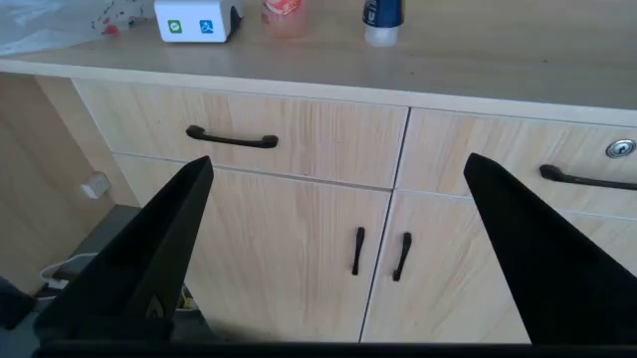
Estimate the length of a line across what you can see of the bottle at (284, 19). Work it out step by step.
Real size: about 6.3 cm
Endpoints: (262, 19), (307, 19)
Size in pixels = 307 - 262 = 45 px
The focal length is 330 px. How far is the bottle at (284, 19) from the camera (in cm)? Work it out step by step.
Depth = focal length * real size / size in pixels = 330 * 6.3 / 45 = 46.2 cm
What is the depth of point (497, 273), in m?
0.553
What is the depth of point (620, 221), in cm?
43.1
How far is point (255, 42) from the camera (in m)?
0.461
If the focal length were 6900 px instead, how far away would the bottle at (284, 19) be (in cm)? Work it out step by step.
Depth = focal length * real size / size in pixels = 6900 * 6.3 / 45 = 966.0 cm
